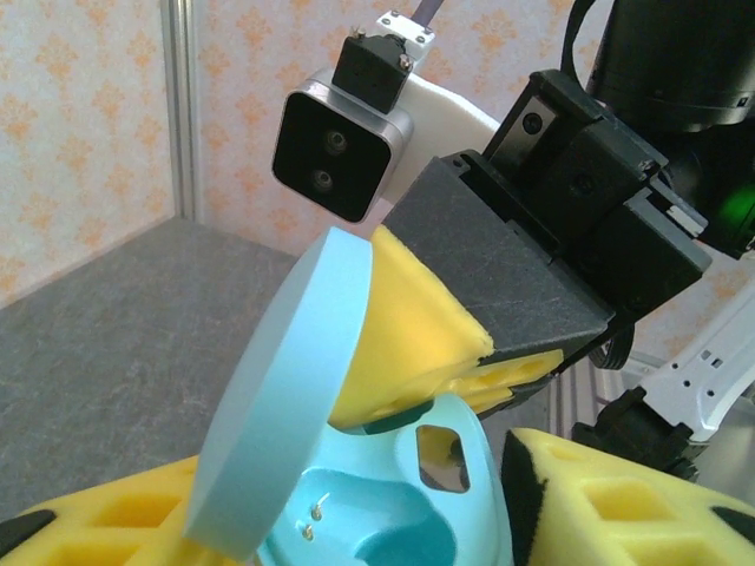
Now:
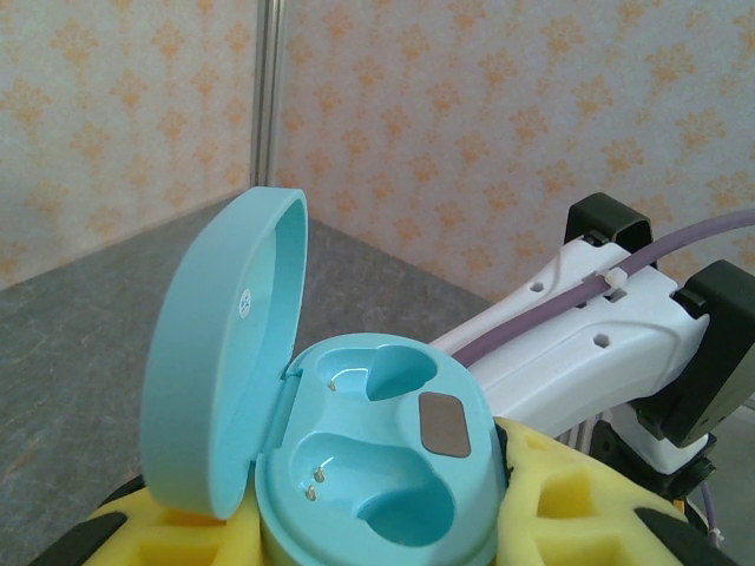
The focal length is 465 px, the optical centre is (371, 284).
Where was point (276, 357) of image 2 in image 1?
moved
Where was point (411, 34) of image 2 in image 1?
[336, 37]
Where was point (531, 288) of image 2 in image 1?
moved
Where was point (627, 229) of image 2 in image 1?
moved
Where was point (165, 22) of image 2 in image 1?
[50, 37]
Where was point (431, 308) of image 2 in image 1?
hidden
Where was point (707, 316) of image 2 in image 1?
moved
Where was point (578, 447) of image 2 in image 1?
hidden
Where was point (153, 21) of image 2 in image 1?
[34, 36]
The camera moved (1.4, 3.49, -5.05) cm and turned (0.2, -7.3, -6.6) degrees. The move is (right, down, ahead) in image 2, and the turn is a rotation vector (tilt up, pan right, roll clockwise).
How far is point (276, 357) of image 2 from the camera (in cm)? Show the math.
Same point in image 1: it moved, so can't triangulate
Estimated depth ≈ 9.3 cm
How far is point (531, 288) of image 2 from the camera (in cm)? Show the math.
Same point in image 1: it moved, so can't triangulate
Estimated depth ≈ 19.9 cm
